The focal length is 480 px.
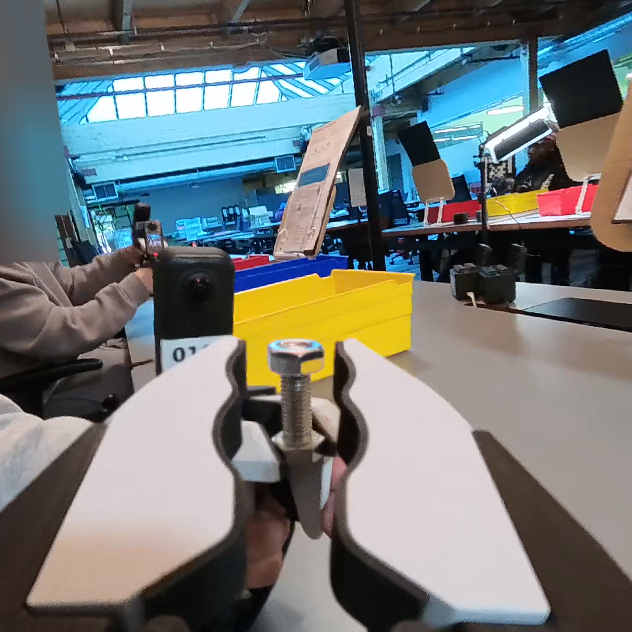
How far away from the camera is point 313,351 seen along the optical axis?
14.4cm

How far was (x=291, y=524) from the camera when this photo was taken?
0.835ft

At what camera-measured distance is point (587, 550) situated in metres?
0.070

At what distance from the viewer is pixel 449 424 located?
9.7 cm

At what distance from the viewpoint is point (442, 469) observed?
85mm

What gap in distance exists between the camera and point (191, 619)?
0.214 ft

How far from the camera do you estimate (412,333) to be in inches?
29.78

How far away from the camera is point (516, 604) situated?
0.062 metres
